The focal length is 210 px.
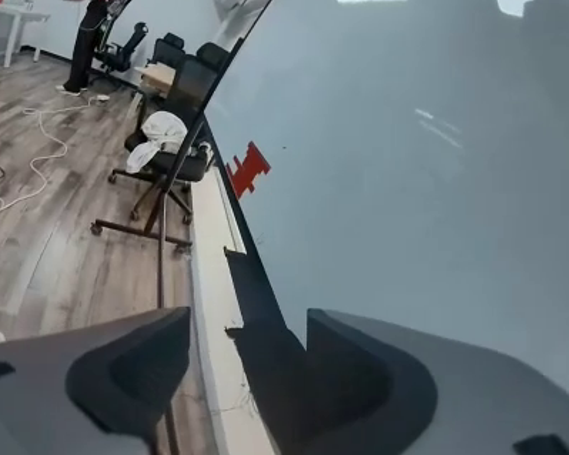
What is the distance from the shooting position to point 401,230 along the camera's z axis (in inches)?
6.78

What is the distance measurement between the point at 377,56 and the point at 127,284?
1.21 m

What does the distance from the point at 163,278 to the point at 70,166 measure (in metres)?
1.27

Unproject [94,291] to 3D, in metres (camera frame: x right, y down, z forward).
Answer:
(-0.839, 0.317, 0.733)

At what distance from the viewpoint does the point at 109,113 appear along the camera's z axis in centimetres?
172.9

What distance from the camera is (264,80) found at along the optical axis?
1.331ft

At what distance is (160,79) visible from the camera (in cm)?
121.0

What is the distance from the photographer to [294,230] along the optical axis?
0.26 meters

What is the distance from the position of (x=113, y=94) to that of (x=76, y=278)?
9.567 feet

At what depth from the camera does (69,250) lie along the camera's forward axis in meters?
0.74

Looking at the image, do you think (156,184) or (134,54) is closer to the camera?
(156,184)

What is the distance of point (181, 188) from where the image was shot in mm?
1688

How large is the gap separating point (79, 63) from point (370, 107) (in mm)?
3108

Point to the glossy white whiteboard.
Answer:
(459, 136)

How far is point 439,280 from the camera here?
0.471ft

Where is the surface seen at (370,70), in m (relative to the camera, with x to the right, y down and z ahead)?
(0.110, -0.183, 0.217)

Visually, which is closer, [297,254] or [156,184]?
[297,254]

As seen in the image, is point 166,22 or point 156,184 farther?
point 166,22
